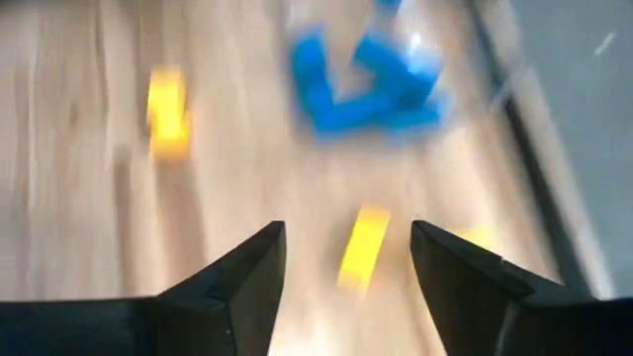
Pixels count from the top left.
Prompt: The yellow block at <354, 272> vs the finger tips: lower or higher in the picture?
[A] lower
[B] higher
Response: [A]

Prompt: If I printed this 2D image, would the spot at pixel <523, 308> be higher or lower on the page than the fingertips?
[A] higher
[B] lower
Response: [B]

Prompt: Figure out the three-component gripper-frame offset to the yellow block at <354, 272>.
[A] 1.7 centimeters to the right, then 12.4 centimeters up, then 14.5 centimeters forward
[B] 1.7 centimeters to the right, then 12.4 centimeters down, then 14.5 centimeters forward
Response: [B]

